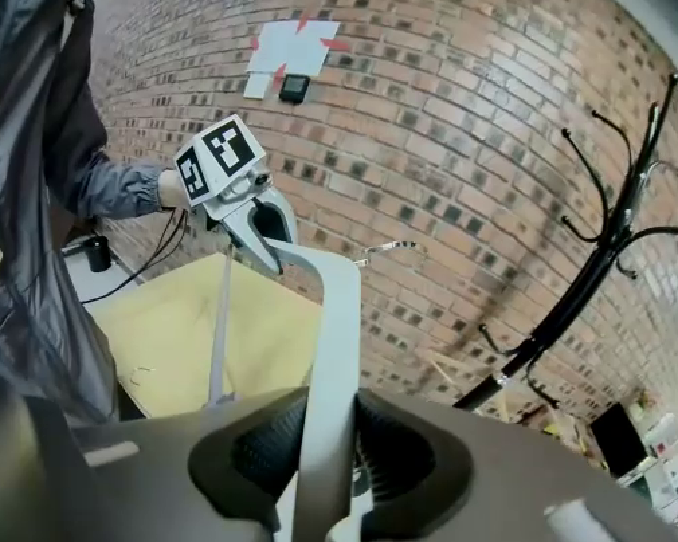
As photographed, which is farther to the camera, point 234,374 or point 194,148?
point 234,374

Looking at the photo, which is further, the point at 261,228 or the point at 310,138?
the point at 310,138

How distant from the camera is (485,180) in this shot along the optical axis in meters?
0.47

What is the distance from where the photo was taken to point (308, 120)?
1.801 ft

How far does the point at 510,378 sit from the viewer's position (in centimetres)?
36.1

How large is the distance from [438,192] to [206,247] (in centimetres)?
96.2

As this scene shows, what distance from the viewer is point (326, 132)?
54.8 cm

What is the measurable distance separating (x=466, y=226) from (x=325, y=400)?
59.8 cm

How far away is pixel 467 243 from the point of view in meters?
0.54

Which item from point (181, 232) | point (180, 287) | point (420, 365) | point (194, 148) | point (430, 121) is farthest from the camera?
point (181, 232)

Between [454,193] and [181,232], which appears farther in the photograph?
[181,232]

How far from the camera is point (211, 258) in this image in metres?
0.76

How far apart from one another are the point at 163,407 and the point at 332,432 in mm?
432

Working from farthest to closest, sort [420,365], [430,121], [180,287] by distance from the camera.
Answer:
[420,365] → [180,287] → [430,121]

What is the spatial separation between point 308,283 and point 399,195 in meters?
0.43

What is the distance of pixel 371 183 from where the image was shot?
0.57 m

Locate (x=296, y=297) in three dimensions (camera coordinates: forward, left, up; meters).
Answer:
(0.754, 0.163, -0.098)

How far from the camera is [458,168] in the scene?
1.577ft

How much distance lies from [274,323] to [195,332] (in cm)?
23.1

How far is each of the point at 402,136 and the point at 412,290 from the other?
0.46 metres

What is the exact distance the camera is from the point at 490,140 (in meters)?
0.43

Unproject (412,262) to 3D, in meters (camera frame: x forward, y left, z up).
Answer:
(0.606, -0.225, 0.029)

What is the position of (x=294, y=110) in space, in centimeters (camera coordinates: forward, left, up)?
(54.7, 13.3, 50.3)
